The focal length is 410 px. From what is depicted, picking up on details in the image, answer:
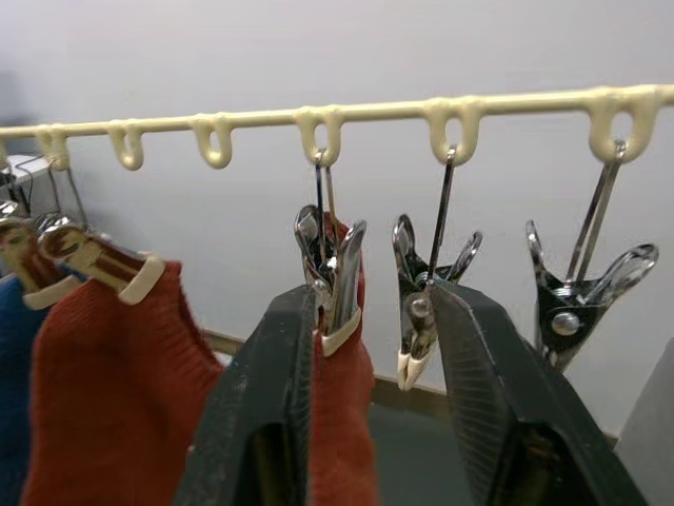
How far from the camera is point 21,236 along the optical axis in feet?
0.521

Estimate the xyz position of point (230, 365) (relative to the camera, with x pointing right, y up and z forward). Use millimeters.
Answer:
(-19, -20, 73)

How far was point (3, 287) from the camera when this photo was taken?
16.8 centimetres

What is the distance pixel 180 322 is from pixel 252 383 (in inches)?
4.79

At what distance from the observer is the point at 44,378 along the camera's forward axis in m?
0.153

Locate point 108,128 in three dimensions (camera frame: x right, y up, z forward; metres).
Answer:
(-0.103, 0.055, 0.183)

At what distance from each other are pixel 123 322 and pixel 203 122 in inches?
3.55

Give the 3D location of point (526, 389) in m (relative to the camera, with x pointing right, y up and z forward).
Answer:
(0.030, -0.022, 0.064)

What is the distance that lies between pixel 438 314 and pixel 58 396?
0.493 feet

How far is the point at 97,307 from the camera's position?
16.1 cm

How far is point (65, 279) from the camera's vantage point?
0.548ft

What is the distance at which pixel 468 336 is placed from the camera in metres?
0.079

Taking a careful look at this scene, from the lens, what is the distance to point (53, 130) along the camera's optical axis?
0.176m

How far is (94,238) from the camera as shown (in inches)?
6.12

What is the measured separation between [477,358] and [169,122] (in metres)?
0.166

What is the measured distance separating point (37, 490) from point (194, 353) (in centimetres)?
7.6

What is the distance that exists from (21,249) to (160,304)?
57mm

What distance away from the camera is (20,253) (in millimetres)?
160
